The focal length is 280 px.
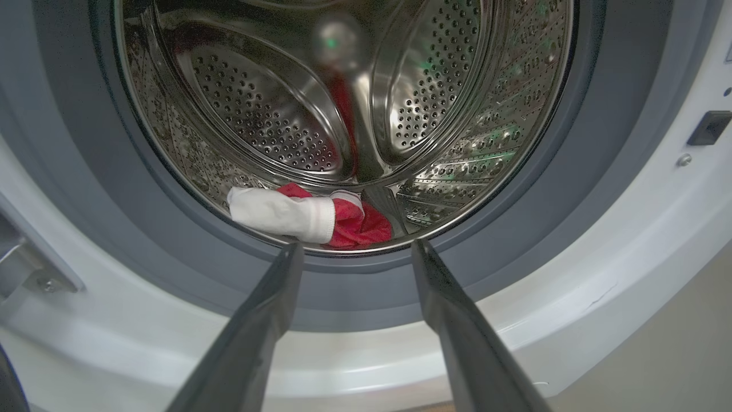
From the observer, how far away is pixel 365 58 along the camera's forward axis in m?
0.388

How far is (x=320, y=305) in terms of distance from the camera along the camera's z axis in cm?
21.4

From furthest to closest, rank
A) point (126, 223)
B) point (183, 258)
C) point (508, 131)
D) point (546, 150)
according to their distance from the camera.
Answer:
point (508, 131) > point (546, 150) > point (183, 258) > point (126, 223)

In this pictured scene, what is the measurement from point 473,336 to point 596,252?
208 millimetres

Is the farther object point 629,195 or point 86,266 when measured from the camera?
point 629,195

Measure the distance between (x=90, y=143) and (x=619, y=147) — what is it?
26.6 cm

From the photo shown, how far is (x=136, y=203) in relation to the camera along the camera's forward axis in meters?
0.142

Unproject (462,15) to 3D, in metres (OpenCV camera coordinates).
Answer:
(0.135, -0.255, 0.373)

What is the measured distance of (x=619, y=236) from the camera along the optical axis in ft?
0.655

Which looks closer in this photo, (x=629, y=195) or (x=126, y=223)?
(x=126, y=223)

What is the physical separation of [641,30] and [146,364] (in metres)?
0.351

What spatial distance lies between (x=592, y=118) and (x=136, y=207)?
0.266 metres

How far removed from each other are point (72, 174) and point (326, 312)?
0.167m

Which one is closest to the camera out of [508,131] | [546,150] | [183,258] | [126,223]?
[126,223]

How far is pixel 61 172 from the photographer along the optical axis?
10.5cm

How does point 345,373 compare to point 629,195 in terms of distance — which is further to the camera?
point 345,373

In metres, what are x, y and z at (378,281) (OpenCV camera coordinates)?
(0.012, 0.068, 0.237)

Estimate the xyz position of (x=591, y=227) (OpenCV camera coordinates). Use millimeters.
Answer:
(159, 18, 191)

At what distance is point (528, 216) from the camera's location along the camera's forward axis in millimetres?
209

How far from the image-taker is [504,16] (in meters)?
0.364

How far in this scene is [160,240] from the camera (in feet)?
0.499

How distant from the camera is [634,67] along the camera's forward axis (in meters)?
0.135
